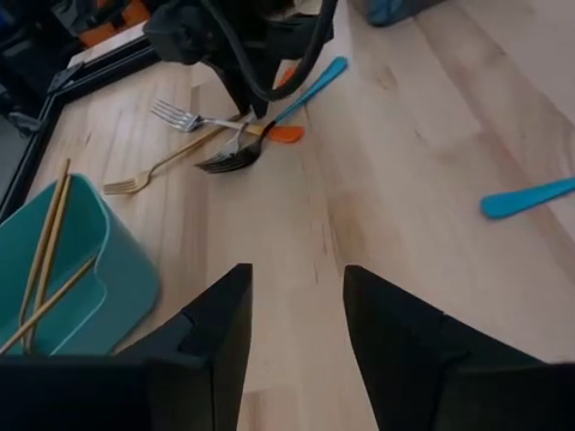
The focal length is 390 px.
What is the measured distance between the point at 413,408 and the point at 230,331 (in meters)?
0.04

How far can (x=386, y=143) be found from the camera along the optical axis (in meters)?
0.34

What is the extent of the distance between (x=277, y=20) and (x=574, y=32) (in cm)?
25.5

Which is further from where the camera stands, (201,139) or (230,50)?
(201,139)

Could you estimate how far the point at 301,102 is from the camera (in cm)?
40.9

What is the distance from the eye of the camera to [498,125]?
311 millimetres

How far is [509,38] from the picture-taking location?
0.36 metres

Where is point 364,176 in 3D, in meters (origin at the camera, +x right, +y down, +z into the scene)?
(0.063, -0.032, 0.325)

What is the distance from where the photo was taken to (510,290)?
0.24 meters

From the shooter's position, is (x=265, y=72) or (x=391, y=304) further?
(x=265, y=72)

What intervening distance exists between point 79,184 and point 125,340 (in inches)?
5.48

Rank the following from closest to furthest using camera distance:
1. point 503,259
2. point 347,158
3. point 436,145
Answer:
point 503,259 → point 436,145 → point 347,158

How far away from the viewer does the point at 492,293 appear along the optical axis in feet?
0.78

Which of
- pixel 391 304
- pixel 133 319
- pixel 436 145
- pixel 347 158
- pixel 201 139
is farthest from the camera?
pixel 201 139

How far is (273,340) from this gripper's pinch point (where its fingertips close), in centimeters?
17.0

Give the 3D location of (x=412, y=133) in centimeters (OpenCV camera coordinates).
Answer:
(10.6, -7.0, 33.5)

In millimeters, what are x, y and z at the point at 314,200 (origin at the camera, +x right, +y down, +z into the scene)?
(22, -12, 328)

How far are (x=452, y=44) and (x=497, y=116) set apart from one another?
0.11 m

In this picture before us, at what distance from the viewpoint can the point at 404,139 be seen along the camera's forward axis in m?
0.34

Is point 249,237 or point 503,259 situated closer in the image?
point 503,259

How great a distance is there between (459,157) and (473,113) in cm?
5.0

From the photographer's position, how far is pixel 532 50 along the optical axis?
1.135 ft

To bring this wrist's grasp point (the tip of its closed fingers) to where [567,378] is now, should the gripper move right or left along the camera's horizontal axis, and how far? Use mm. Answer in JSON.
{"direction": "right", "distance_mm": 23}

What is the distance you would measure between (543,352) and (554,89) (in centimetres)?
21.3

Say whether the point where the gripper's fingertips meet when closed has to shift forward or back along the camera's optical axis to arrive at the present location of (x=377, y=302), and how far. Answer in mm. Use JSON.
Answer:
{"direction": "back", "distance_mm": 27}

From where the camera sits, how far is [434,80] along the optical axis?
365 millimetres

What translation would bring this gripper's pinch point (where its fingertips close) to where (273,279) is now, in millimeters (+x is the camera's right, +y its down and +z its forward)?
(-16, 29, 185)
